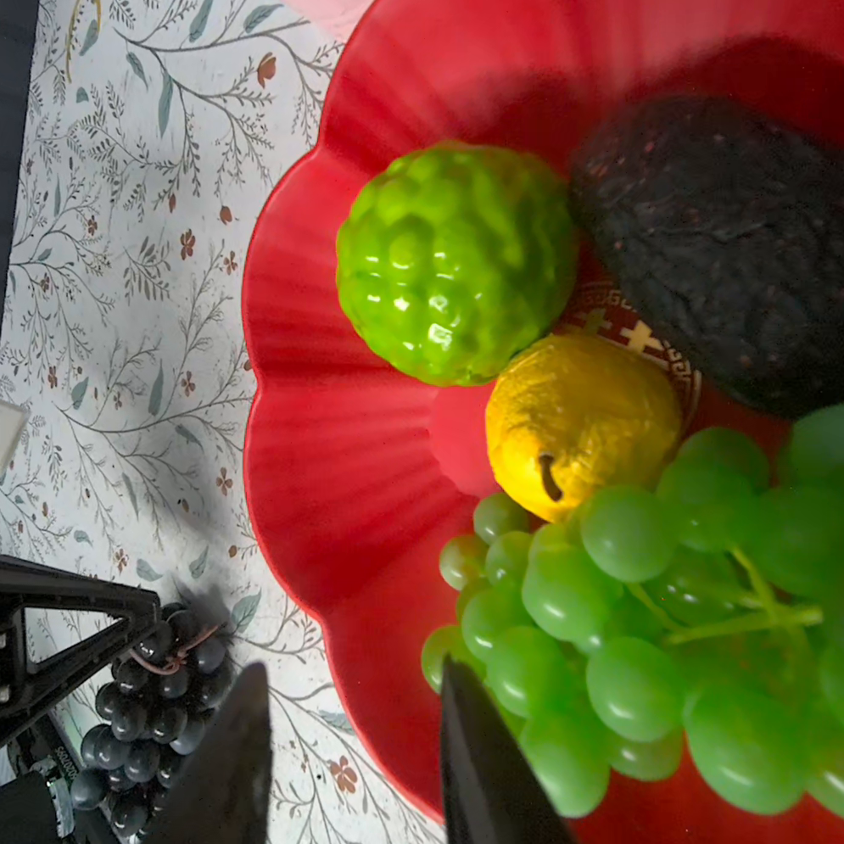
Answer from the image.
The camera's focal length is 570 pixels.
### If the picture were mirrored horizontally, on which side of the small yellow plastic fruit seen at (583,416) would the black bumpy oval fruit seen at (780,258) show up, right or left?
left

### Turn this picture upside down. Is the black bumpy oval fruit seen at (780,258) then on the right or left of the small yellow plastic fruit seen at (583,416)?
left

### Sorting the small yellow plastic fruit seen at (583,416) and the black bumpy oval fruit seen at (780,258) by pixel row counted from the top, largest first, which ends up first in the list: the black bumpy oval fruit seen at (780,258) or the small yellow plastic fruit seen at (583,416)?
the small yellow plastic fruit

